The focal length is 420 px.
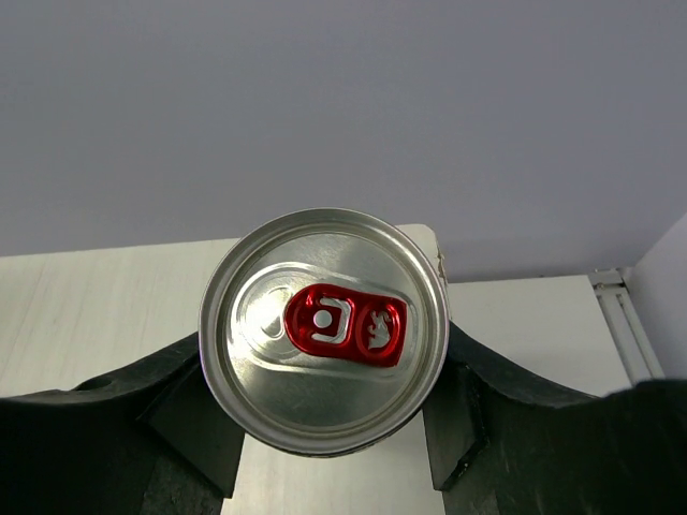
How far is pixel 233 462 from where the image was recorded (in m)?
0.114

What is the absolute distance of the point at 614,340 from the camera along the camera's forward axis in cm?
58.9

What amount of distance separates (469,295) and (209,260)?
1.455ft

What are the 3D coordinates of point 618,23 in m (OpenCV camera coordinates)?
(0.199, -0.174, 0.312)

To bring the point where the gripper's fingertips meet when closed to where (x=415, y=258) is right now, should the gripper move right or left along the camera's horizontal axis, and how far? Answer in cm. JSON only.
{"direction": "right", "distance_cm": 2.0}

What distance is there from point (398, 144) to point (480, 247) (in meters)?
0.227

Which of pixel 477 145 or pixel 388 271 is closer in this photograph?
pixel 388 271

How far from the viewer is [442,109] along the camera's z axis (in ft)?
1.226

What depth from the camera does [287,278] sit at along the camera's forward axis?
9.7cm

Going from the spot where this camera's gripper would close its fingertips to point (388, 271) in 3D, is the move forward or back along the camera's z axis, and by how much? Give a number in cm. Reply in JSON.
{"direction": "back", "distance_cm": 5.1}

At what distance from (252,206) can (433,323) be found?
407 mm

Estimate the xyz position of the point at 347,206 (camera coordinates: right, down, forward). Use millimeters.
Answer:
(-6, -56, 481)

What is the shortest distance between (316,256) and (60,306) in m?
0.228

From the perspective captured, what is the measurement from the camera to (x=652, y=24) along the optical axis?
0.314 metres

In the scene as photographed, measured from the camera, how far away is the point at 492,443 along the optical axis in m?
0.063

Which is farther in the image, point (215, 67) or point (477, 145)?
point (477, 145)

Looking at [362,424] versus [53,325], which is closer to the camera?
[362,424]

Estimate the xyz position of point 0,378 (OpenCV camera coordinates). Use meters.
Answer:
(-0.194, 0.068, 0.230)

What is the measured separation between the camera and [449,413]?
91 millimetres

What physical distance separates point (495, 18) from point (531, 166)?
0.178 meters

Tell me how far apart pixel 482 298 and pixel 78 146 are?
0.525 metres

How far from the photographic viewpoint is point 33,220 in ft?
1.558

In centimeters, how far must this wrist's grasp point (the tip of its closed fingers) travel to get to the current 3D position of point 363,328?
5.8

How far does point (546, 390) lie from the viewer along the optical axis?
0.069 metres

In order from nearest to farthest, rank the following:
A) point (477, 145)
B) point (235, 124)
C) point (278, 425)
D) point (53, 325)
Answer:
point (278, 425) → point (53, 325) → point (235, 124) → point (477, 145)

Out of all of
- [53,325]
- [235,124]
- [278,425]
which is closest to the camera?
[278,425]

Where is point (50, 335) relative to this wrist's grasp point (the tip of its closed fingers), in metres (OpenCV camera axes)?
(-0.169, 0.028, 0.093)
